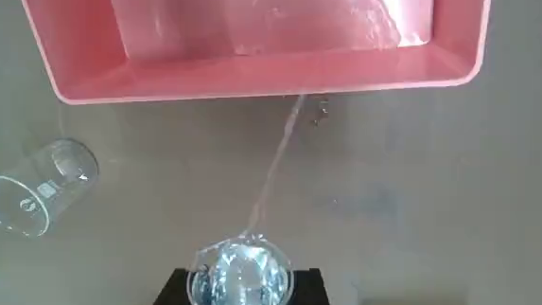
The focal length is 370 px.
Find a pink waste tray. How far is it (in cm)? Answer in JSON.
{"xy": [140, 19], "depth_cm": 35.9}
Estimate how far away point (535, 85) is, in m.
0.323
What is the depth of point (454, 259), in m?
0.421
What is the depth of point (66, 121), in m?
0.437
